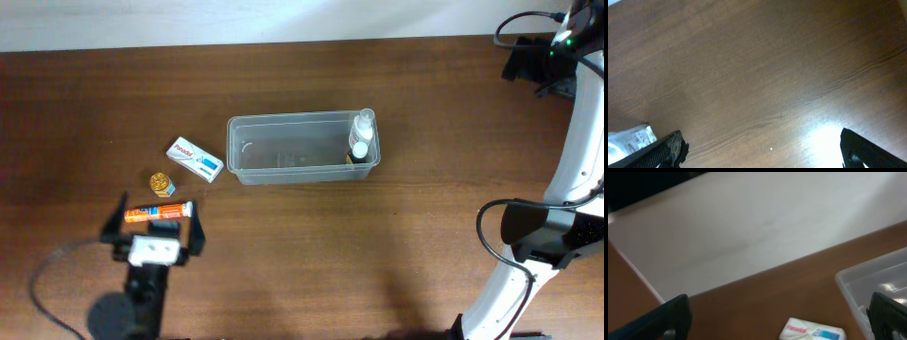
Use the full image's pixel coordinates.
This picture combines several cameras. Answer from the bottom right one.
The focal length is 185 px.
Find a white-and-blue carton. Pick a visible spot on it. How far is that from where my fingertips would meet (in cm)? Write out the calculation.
Where the fingertips would meet: at (780, 303), depth ≈ 9.5 cm
White-and-blue carton: at (812, 331), depth ≈ 35.8 cm
Forward = object depth − fingertip depth = 35.8 − 9.5 = 26.3 cm
Right of the fingertips ≈ 6.0 cm
Down from the fingertips ≈ 14.8 cm
Distance = √(forward² + right² + down²) = √(26.3² + 6.0² + 14.8²) = 30.8 cm
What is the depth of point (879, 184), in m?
0.599
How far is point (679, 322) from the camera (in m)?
0.085
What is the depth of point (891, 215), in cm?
64.3
